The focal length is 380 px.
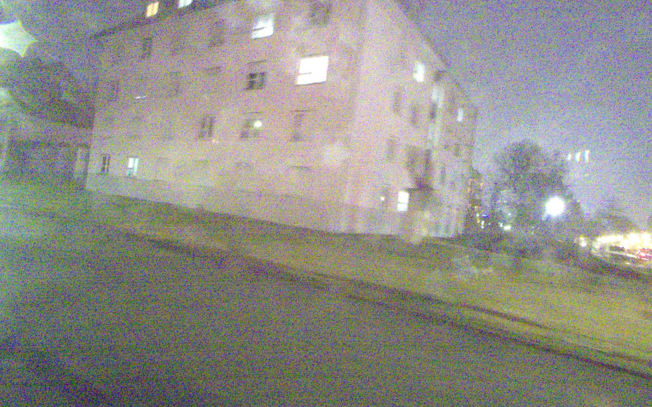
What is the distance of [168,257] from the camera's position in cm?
808

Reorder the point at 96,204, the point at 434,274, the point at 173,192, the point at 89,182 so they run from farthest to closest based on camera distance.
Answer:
the point at 89,182
the point at 173,192
the point at 96,204
the point at 434,274

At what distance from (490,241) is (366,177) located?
8912 millimetres

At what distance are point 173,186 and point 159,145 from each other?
3.27m

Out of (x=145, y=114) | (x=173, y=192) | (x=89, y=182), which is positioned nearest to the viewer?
(x=173, y=192)

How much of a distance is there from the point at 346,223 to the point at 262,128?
6780 mm

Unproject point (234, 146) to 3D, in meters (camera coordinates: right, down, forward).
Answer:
(-5.13, -3.05, 21.58)

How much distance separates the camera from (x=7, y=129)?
40956mm

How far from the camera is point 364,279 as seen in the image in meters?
7.39

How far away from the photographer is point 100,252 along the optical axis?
7807 mm

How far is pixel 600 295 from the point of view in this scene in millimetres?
10272

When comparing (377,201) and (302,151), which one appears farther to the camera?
(377,201)

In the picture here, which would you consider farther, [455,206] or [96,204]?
[455,206]

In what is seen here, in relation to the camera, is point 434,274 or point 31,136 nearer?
point 434,274

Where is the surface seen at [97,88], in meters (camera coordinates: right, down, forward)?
(-17.94, -8.74, 30.51)

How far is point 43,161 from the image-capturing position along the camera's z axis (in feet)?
116

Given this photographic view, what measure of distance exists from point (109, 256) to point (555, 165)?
73.9m

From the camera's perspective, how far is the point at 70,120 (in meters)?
44.3

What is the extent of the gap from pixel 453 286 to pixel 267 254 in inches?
166

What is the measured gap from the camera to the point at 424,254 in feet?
44.7

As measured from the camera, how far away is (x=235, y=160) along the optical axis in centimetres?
2141

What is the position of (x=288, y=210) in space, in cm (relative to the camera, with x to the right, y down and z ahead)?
(-188, 35, 1906)

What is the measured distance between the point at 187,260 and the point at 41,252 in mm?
2550
